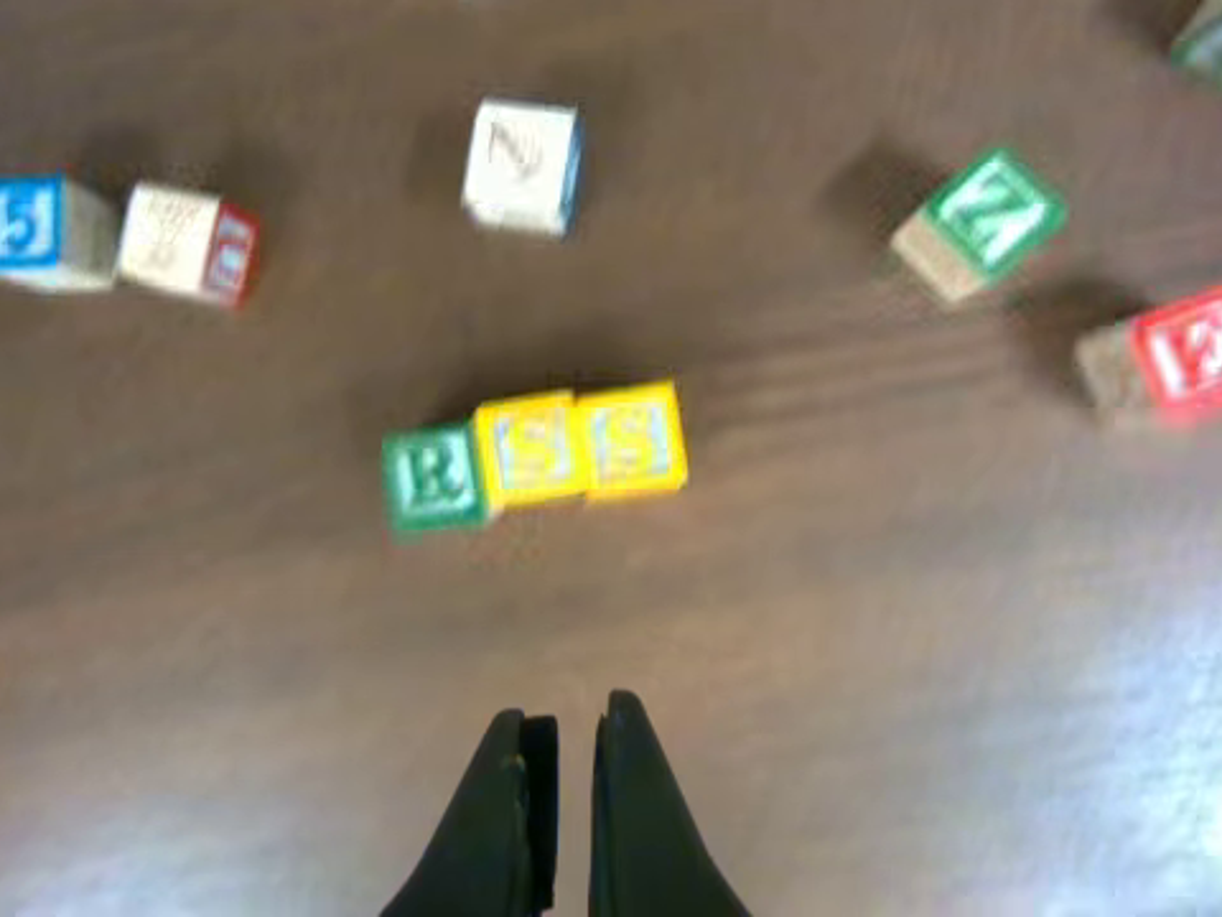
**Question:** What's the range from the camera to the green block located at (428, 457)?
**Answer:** Around 25.7 centimeters.

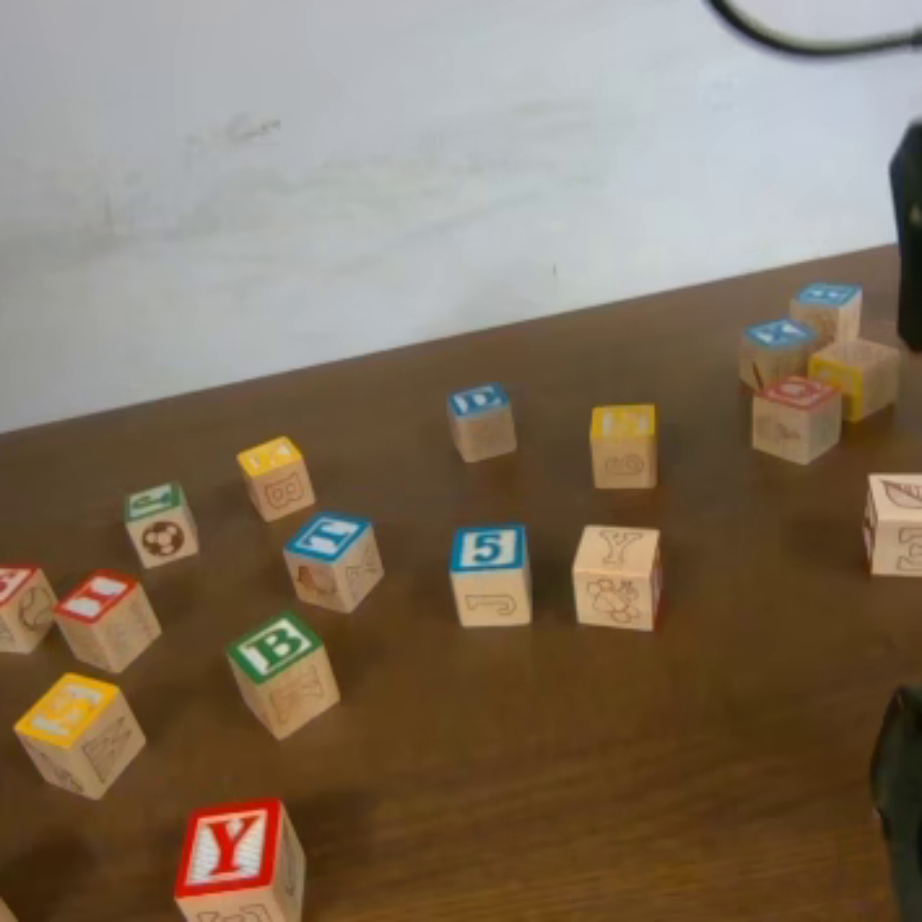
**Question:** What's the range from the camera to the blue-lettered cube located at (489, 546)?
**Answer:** Around 35.2 centimeters.

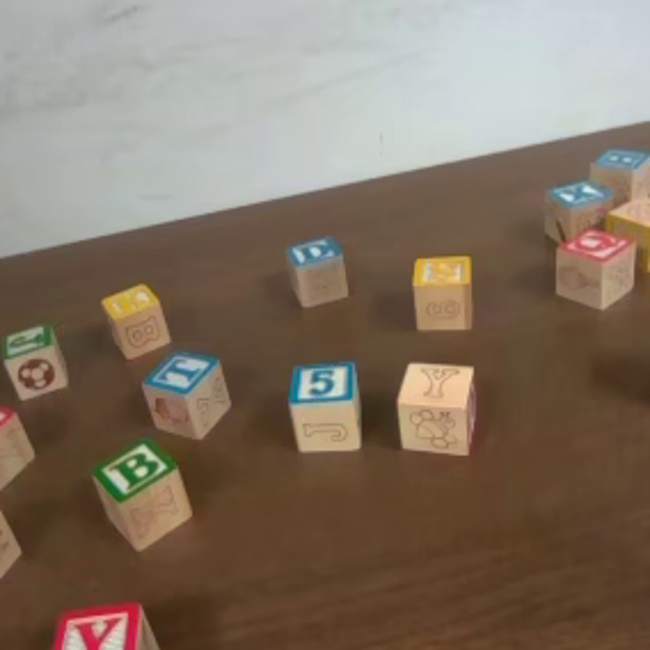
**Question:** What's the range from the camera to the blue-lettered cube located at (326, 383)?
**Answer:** Around 35.0 centimeters.

